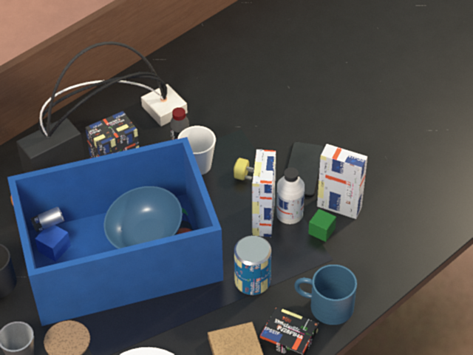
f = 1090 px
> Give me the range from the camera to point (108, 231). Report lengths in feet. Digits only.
7.4
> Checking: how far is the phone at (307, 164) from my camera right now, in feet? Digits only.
8.1
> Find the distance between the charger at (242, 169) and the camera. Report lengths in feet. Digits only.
7.9
